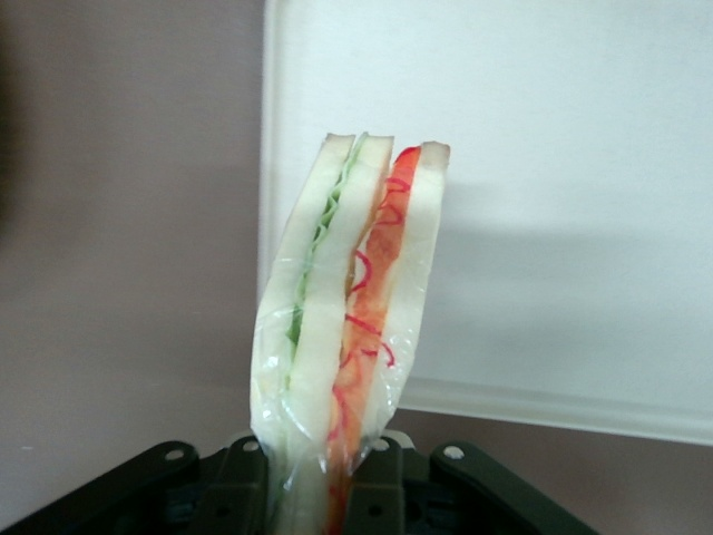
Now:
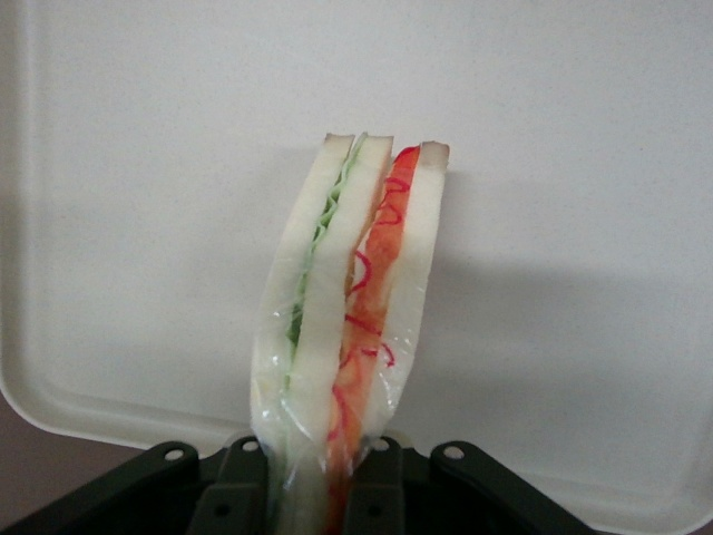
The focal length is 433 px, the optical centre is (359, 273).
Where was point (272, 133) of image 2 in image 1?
[479, 153]
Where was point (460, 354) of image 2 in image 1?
[626, 317]
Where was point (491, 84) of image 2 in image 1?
[663, 102]
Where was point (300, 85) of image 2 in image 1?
[504, 114]
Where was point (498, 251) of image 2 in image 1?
[661, 234]
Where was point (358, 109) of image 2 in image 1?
[550, 130]
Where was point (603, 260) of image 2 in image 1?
out of view
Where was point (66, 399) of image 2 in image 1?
hidden
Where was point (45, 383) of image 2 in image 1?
hidden
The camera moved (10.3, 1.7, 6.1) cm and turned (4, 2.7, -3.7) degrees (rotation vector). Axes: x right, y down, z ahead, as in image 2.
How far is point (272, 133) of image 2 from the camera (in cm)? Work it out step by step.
Match in image 1: (479, 153)
Lens distortion: small
Without the rotation = (479, 153) rotated by (-4, -2.7, 3.7) degrees = (462, 193)
Disparity in x = 462 − 272 = 190 px
Pixels from centre = 462 − 359 = 103 px
Depth = (focal length × move right − pixels from centre × move ahead) / disparity = (433 × 10.3 − 103 × 6.1) / 190 = (4459.9 − 628.3) / 190 = 3831.6 / 190 = 20.2 cm
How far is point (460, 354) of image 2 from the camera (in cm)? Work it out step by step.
Match in image 1: (626, 317)
Lens distortion: small
Without the rotation = (626, 317) rotated by (-4, -2.7, 3.7) degrees = (597, 362)
Disparity in x = 597 − 460 = 137 px
Pixels from centre = 597 − 359 = 238 px
Depth = (focal length × move right − pixels from centre × move ahead) / disparity = (433 × 10.3 − 238 × 6.1) / 137 = (4459.9 − 1451.8) / 137 = 3008.1 / 137 = 22.0 cm
